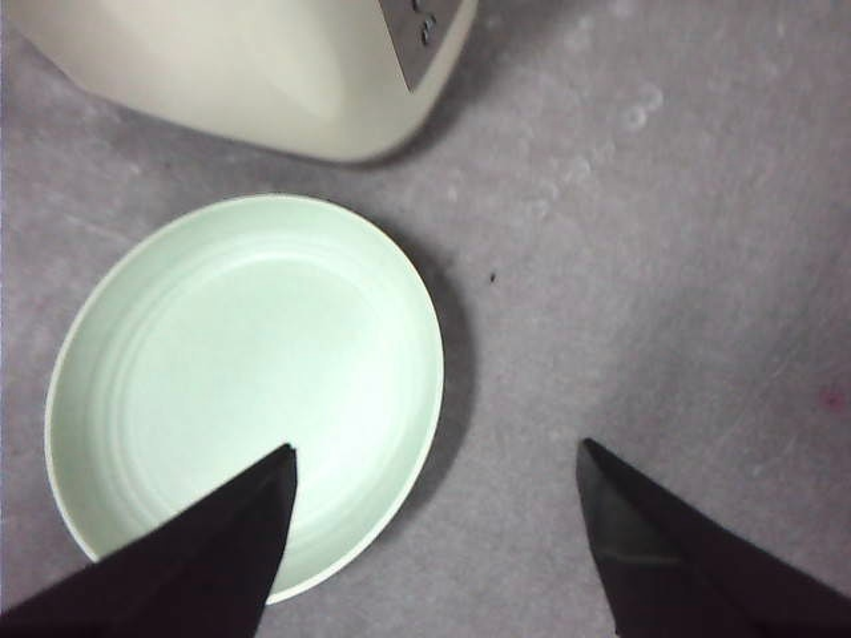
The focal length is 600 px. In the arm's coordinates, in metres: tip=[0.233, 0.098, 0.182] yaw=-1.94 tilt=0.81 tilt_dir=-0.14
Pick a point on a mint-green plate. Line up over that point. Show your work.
Mint-green plate: pixel (270, 322)
Spot straight below the gripper: (518, 528)
Gap right in the picture ≈ -0.126 m
Gap up in the picture ≈ 0.104 m
Picture right, in the arm's axes = (cos(yaw), sin(yaw)) = (cos(-1.94), sin(-1.94)) = (-0.361, -0.933)
Picture up, in the arm's axes = (-sin(yaw), cos(yaw)) = (0.933, -0.361)
Move = gap right × picture right + gap up × picture up = -0.126 × (-0.361, -0.933) + 0.104 × (0.933, -0.361) = (0.143, 0.080) m
Target = tip + move = (0.233, 0.098) + (0.143, 0.080) = (0.376, 0.178) m
Length of the move = √(0.143² + 0.080²) = 0.164 m
Lined up before moving (within 0.02 m)? 0.164 ≥ 0.02, so no
